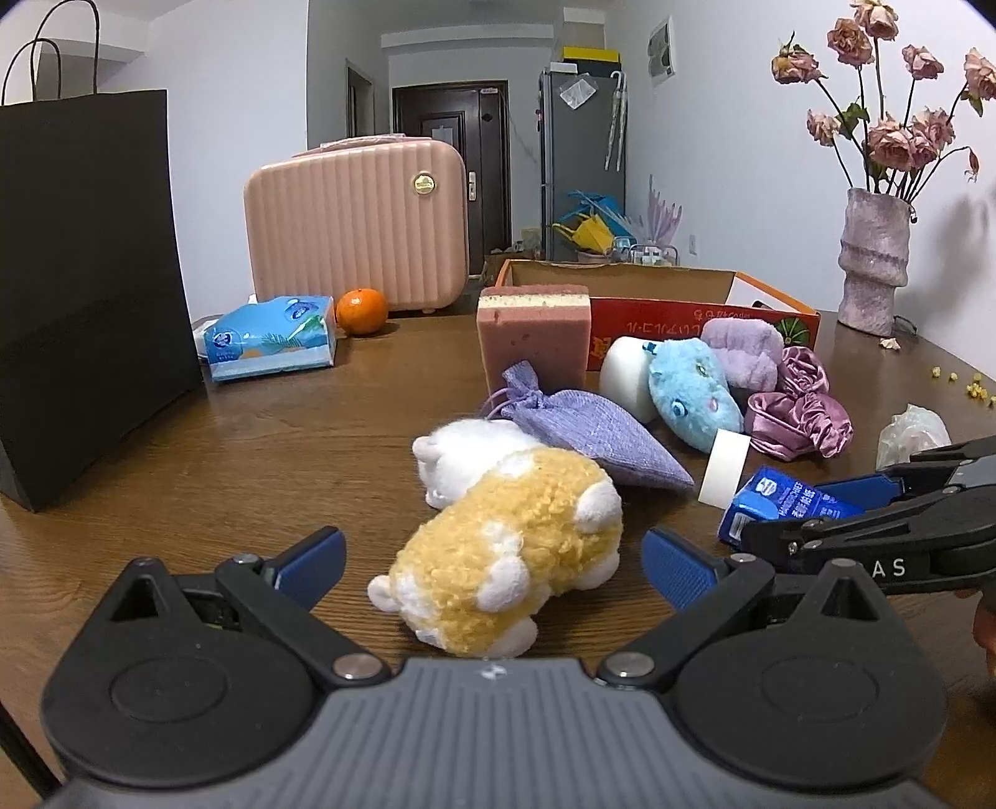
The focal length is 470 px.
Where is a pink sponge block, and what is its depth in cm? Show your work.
Pixel: (537, 324)
Endpoints: (479, 340), (589, 340)
Size in pixels = 589 - 479 = 110 px
Real size ~ 6.8 cm
Distance from the camera = focal length * real size / size in pixels = 470 * 6.8 / 110 = 29.1 cm
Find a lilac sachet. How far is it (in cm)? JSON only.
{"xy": [582, 422], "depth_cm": 22.3}
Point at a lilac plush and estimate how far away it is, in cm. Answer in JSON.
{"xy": [745, 346], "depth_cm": 30.4}
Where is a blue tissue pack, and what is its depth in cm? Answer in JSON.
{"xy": [278, 335], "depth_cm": 41.6}
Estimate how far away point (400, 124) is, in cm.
400.4
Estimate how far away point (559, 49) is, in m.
3.053
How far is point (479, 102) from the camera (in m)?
3.913
